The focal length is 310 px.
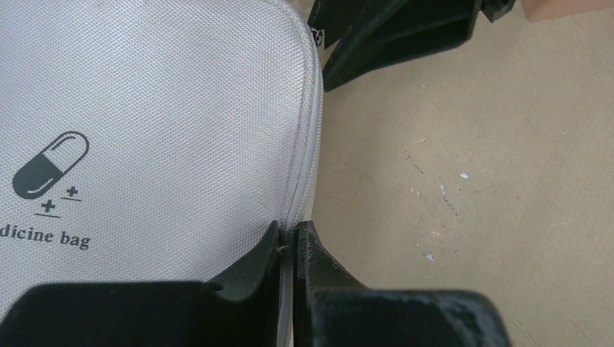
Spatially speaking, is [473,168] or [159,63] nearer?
[159,63]

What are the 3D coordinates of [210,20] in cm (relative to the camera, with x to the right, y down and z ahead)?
(-4.9, -7.6, 15.0)

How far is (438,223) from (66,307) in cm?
25.1

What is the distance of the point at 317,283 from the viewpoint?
0.078 metres

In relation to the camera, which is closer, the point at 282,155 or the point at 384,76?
the point at 282,155

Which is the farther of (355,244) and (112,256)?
(355,244)

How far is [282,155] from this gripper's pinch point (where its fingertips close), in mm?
35

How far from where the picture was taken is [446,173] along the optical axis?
0.825 ft

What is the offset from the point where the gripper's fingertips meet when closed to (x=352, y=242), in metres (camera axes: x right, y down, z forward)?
(0.040, 0.027, 0.096)

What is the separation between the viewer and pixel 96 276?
15.0 cm

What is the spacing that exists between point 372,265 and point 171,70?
0.628ft

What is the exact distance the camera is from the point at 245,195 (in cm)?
15.0

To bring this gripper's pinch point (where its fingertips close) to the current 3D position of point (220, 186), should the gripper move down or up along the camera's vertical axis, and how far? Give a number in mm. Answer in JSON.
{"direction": "up", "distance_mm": 20}

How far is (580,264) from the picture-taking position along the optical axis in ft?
0.805

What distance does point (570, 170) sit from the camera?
25.3 centimetres

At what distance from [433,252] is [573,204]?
0.403 feet

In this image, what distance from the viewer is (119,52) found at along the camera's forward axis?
6.12 inches

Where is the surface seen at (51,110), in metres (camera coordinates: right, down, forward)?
(-0.134, -0.034, 0.158)

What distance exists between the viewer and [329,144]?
25.3cm

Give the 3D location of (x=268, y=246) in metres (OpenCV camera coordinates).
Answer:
(-0.015, 0.025, 0.109)

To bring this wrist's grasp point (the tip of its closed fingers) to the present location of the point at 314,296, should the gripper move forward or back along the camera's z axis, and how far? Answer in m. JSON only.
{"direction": "back", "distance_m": 0.115}

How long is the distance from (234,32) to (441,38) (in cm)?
10.6

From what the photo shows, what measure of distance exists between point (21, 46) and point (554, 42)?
0.379m

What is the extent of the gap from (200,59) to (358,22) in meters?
0.077

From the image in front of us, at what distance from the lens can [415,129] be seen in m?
0.255
